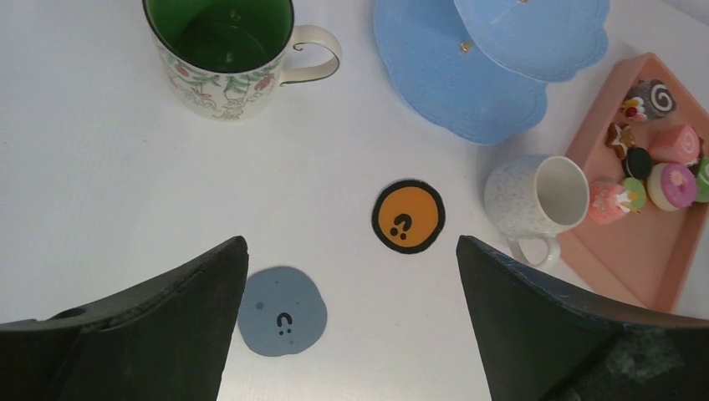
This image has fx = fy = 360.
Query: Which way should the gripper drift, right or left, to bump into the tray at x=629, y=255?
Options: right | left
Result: right
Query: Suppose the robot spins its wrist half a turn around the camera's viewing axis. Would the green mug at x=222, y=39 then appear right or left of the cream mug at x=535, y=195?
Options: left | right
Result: right
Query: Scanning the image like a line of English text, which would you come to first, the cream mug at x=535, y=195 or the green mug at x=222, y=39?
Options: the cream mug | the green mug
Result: the green mug
